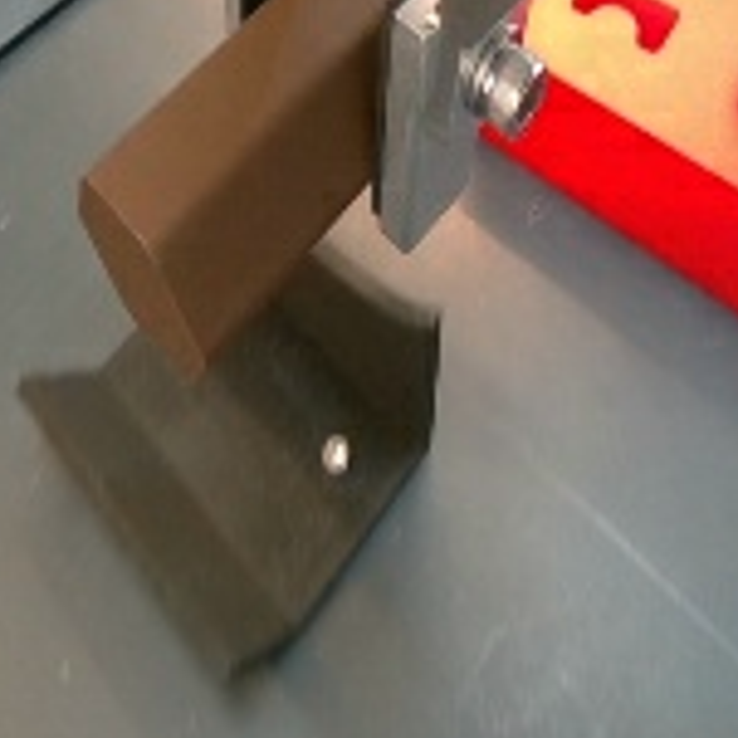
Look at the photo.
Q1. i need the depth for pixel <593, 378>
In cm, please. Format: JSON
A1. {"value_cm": 32.0}

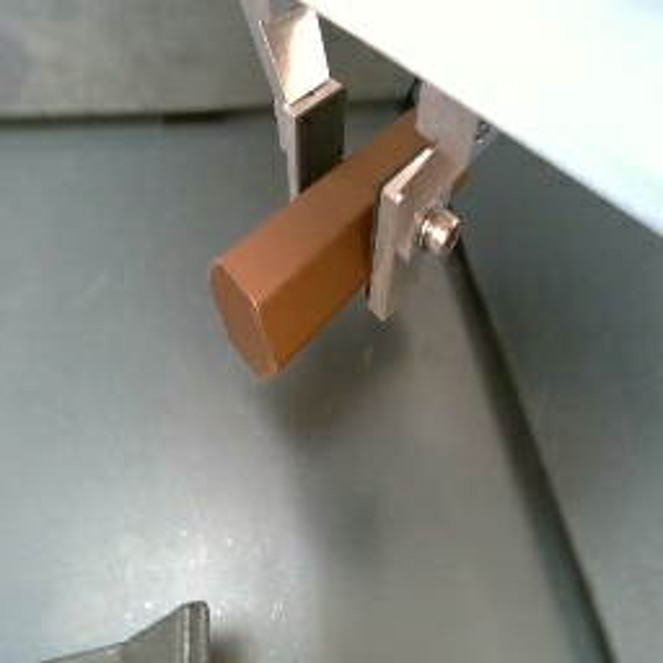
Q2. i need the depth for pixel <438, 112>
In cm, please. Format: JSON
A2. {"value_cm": 11.4}

